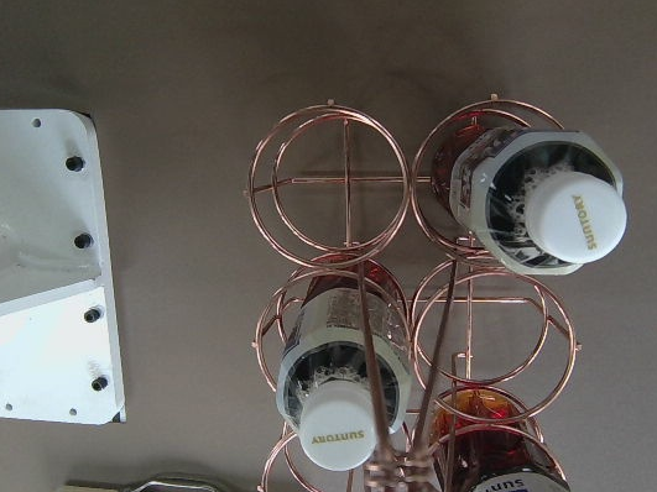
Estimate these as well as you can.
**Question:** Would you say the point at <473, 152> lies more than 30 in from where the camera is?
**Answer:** nope

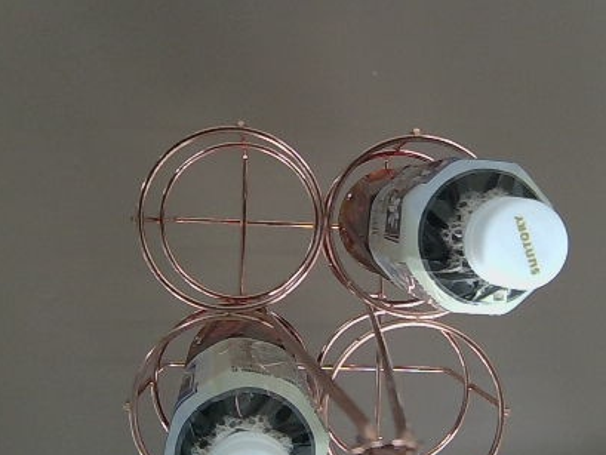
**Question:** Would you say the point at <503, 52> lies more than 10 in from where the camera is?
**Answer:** yep

